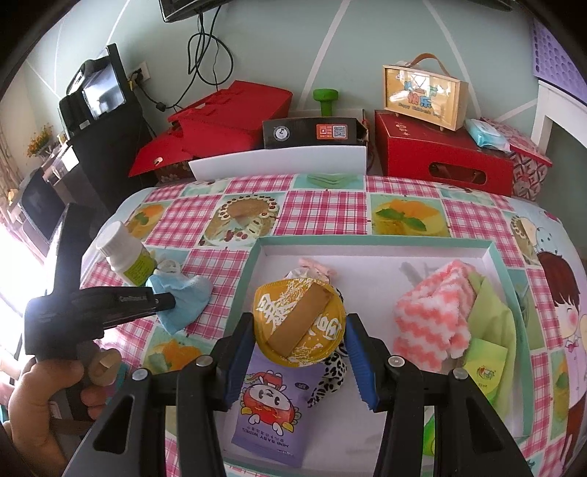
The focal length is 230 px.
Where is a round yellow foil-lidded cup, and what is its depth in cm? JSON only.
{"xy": [276, 298], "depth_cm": 11.8}
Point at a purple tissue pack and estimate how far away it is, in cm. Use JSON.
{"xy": [274, 424], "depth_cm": 13.3}
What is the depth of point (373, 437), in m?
0.133
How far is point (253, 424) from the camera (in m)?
0.139
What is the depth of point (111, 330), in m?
0.239
